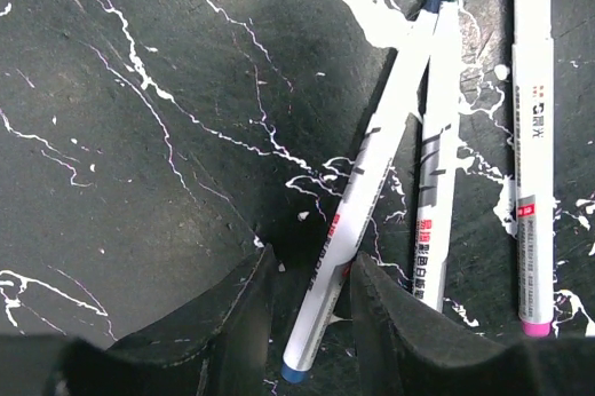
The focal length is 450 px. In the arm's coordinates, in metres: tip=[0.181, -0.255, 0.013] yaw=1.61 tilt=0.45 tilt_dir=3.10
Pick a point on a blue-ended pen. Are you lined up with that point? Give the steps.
Blue-ended pen: at (352, 210)
Spot straight below the gripper: (310, 256)
Offset right in the picture ≈ 0.013 m
Offset up in the picture ≈ 0.022 m
Picture right, in the arm's axes = (cos(yaw), sin(yaw)) = (cos(1.61), sin(1.61)) = (-0.039, 0.999)
Picture up, in the arm's axes = (-sin(yaw), cos(yaw)) = (-0.999, -0.039)
Move = offset right * picture right + offset up * picture up = 0.013 * (-0.039, 0.999) + 0.022 * (-0.999, -0.039) = (-0.022, 0.012) m
New position = tip + move = (0.181, -0.255) + (-0.022, 0.012) = (0.159, -0.243) m
Distance to move = sqrt((-0.022)^2 + 0.012^2) = 0.025 m
Lined up (within 0.02 m)? 0.025 >= 0.02, so no
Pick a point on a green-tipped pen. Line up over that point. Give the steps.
Green-tipped pen: at (437, 175)
Spot straight below the gripper: (310, 256)
Offset right in the picture ≈ 0.037 m
Offset up in the picture ≈ 0.032 m
Picture right, in the arm's axes = (cos(yaw), sin(yaw)) = (cos(1.61), sin(1.61)) = (-0.039, 0.999)
Picture up, in the arm's axes = (-sin(yaw), cos(yaw)) = (-0.999, -0.039)
Move = offset right * picture right + offset up * picture up = 0.037 * (-0.039, 0.999) + 0.032 * (-0.999, -0.039) = (-0.033, 0.036) m
New position = tip + move = (0.181, -0.255) + (-0.033, 0.036) = (0.148, -0.219) m
Distance to move = sqrt((-0.033)^2 + 0.036^2) = 0.049 m
Lined up before the move (within 0.02 m)? 0.049 >= 0.02, so no
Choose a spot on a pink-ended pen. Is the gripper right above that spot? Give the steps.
Pink-ended pen: at (530, 151)
Spot straight below the gripper: (310, 256)
Offset right in the picture ≈ 0.063 m
Offset up in the picture ≈ 0.040 m
Picture right, in the arm's axes = (cos(yaw), sin(yaw)) = (cos(1.61), sin(1.61)) = (-0.039, 0.999)
Picture up, in the arm's axes = (-sin(yaw), cos(yaw)) = (-0.999, -0.039)
Move = offset right * picture right + offset up * picture up = 0.063 * (-0.039, 0.999) + 0.040 * (-0.999, -0.039) = (-0.042, 0.061) m
New position = tip + move = (0.181, -0.255) + (-0.042, 0.061) = (0.139, -0.194) m
Distance to move = sqrt((-0.042)^2 + 0.061^2) = 0.074 m
Lined up (within 0.02 m)? 0.074 >= 0.02, so no
